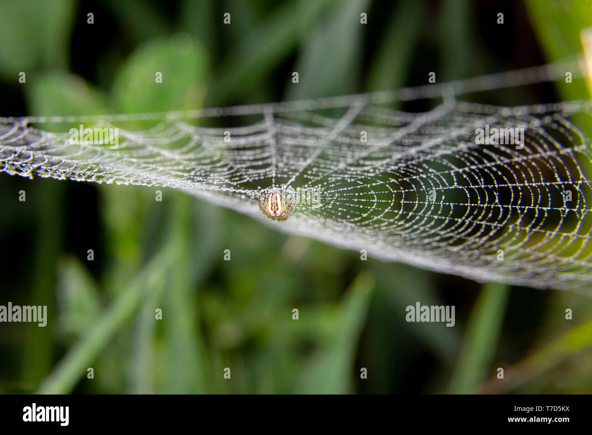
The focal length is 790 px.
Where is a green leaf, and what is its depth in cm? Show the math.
Pixel: (339, 344)
Edge pixels: (319, 393), (369, 275)
Apparent size = √((369 - 319)² + (393 - 275)²) = 128 px
Actual size ≈ 3.5 cm
Distance = focal length · actual size / apparent size = 790 · 3.5 / 128 = 21.6 cm
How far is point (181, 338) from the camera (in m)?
0.21
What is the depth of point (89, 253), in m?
0.25
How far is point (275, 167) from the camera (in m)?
0.24
